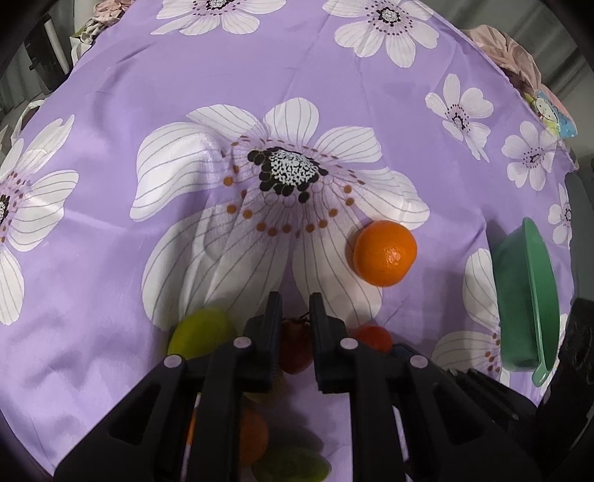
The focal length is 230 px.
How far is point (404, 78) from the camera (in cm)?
32.9
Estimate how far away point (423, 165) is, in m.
0.23
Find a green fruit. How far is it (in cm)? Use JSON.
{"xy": [200, 332], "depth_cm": 9.0}
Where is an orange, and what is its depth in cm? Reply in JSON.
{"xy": [385, 253], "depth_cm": 12.9}
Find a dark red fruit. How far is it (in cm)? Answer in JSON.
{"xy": [294, 346], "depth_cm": 10.8}
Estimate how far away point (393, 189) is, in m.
0.17
